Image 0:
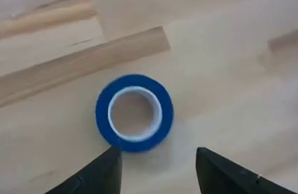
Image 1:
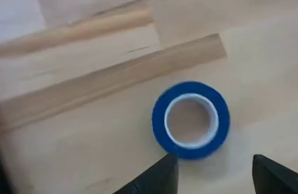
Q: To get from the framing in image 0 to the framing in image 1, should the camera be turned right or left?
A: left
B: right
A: A
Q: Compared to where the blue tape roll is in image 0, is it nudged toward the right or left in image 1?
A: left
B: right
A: B
